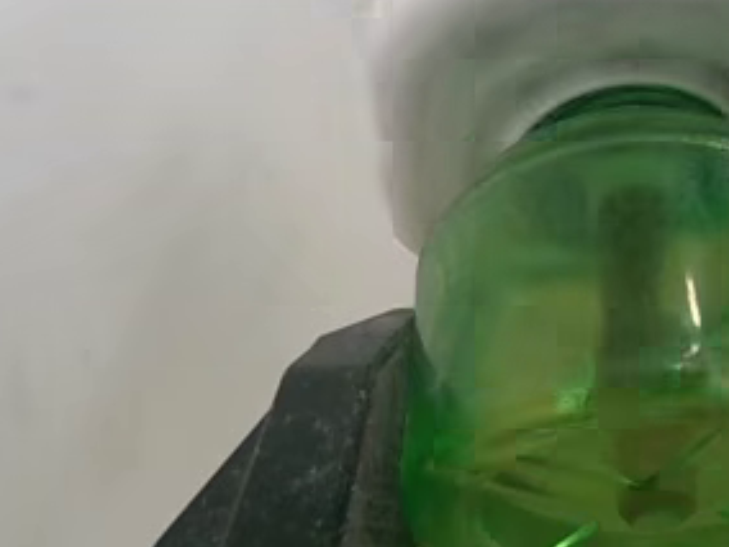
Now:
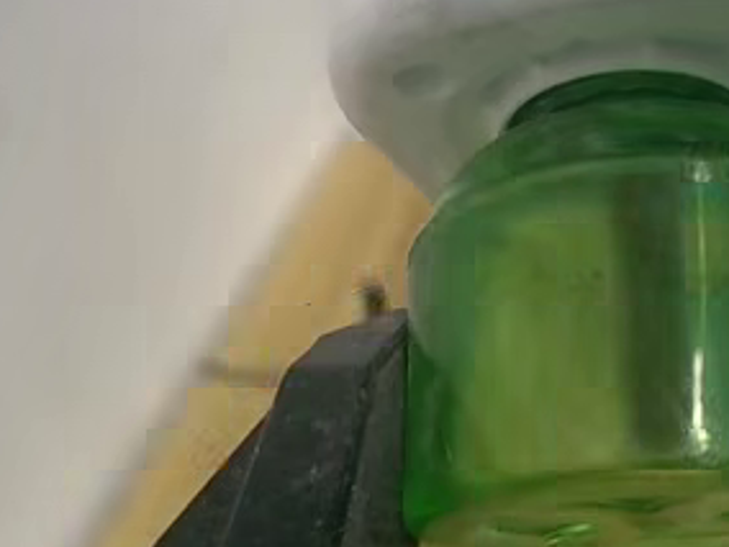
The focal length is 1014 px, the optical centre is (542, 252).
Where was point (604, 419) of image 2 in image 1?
moved
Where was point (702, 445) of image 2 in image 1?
moved
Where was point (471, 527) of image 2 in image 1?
on the gripper
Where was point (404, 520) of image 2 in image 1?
on the gripper
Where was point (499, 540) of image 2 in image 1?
on the gripper
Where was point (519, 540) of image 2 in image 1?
on the gripper
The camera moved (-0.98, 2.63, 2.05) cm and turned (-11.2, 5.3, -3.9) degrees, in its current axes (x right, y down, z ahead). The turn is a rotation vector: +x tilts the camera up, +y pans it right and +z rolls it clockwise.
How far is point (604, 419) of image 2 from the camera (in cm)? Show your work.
Same point in image 1: it moved, so can't triangulate
Depth ≈ 6.8 cm
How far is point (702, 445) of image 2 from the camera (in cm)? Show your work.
Same point in image 1: it moved, so can't triangulate
Depth ≈ 6.6 cm
